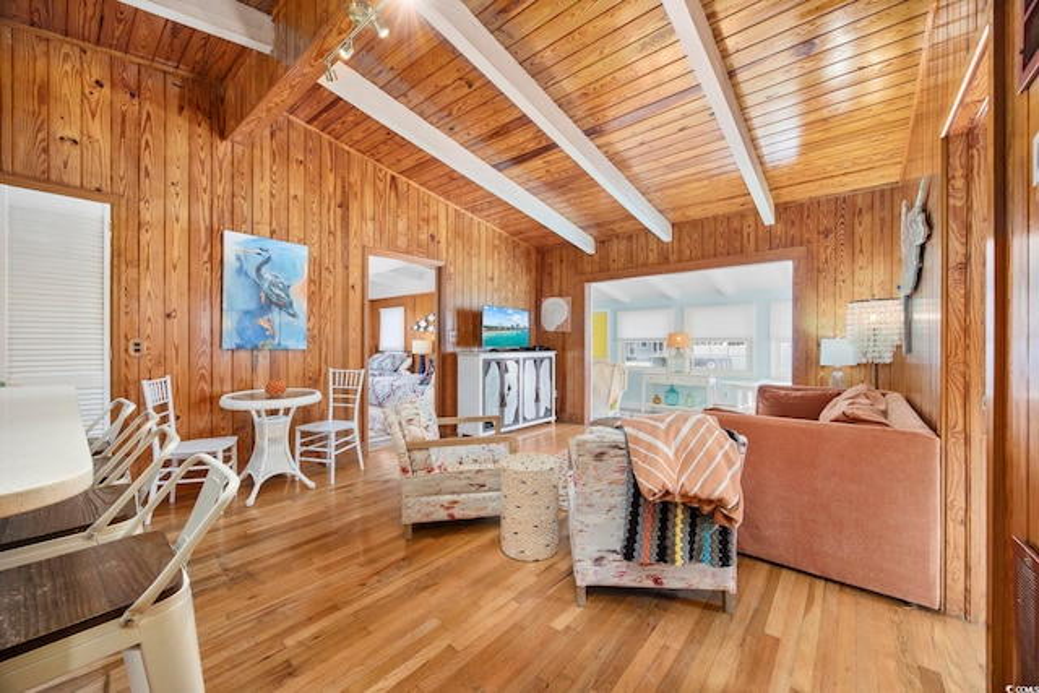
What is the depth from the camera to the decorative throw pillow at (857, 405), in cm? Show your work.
Edges: (818, 418), (888, 423)
Real size parallel to the image plane ≈ 36.7 cm
Size in the image = √((888 - 818)² + (423 - 418)²) = 70 px
Focal length ≈ 410 px
Depth = focal length × real size / size in the image = 410 × 36.7 / 70 = 215.0 cm
